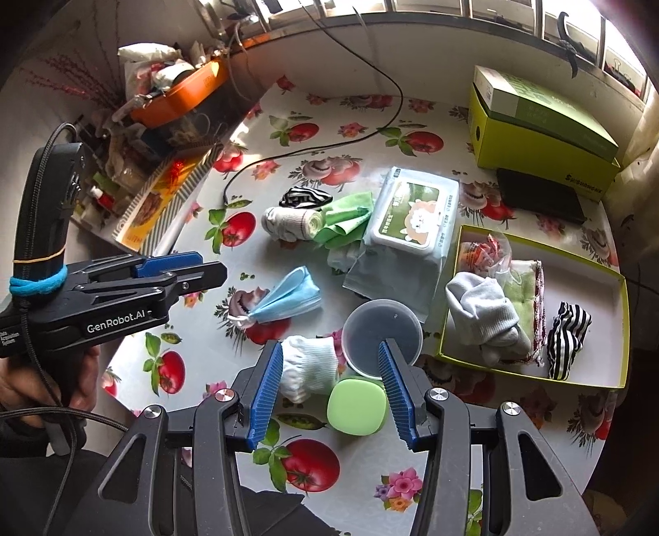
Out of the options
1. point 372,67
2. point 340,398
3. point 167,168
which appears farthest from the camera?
point 167,168

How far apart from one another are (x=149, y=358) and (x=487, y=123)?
0.63 m

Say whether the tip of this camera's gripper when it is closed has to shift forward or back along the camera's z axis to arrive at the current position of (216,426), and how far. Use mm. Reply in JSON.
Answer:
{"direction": "back", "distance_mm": 66}

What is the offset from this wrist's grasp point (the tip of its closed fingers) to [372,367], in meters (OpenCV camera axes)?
(0.035, 0.037, 0.073)

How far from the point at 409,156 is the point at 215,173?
36.4cm

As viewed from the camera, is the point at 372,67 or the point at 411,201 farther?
the point at 372,67

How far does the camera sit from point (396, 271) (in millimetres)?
242

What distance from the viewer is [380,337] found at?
210 millimetres

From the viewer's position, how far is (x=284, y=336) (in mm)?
294

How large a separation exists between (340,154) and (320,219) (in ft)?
0.54

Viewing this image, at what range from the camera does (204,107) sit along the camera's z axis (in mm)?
473

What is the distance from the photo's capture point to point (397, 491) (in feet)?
0.62

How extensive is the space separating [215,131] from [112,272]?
0.58 m

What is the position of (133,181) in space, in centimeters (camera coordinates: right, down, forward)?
(-56.6, -28.5, 53.0)

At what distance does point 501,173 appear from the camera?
30.1cm

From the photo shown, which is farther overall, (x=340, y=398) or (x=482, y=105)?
(x=482, y=105)

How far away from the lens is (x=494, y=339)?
187mm

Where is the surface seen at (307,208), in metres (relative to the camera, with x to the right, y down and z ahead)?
(-0.029, -0.099, 0.339)

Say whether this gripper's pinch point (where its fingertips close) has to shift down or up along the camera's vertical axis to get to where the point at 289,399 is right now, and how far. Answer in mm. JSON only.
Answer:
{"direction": "down", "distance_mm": 98}

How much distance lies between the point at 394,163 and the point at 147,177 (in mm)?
681

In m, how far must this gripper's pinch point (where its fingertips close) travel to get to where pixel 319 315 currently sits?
0.17

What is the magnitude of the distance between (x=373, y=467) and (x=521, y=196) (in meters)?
0.40

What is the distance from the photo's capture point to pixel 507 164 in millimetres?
295

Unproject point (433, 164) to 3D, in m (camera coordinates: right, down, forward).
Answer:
(0.165, -0.182, 0.347)

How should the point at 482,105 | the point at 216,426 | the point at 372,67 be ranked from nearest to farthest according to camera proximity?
the point at 216,426
the point at 482,105
the point at 372,67

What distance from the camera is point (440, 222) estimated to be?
23.2 centimetres

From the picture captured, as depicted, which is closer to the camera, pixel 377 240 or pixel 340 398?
pixel 340 398
